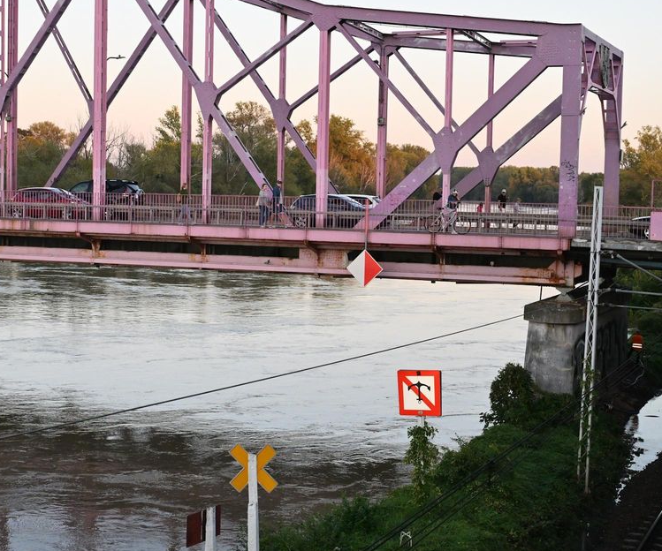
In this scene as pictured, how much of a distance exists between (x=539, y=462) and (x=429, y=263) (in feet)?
23.7

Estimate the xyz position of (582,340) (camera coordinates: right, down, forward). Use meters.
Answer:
(7.28, 1.88, 32.20)

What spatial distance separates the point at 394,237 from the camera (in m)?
30.1

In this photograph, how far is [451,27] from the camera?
32432 millimetres

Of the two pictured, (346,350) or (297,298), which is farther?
(297,298)

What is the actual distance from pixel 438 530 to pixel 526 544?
78.3 inches

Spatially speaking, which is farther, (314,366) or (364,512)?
(314,366)

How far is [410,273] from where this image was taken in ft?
103

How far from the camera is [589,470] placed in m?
26.5

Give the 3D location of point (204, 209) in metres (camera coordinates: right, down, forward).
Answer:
(-3.67, -1.91, 31.99)

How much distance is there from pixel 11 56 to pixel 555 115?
18.2 metres

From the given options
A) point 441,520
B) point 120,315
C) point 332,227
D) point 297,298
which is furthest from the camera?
point 297,298

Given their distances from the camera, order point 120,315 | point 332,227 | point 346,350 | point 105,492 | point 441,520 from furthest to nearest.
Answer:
point 120,315
point 346,350
point 332,227
point 105,492
point 441,520

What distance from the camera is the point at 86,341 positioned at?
169 feet

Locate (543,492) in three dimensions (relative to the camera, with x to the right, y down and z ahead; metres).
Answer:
(4.75, 4.86, 24.90)

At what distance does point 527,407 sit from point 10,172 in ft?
63.1

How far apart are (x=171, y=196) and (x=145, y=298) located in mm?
39068

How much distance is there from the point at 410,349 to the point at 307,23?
21686mm

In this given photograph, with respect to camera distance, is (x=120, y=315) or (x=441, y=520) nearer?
(x=441, y=520)

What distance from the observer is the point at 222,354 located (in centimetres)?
4851

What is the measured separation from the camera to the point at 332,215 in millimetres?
33728

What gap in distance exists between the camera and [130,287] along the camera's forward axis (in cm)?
7915

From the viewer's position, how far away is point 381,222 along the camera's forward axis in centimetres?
3147
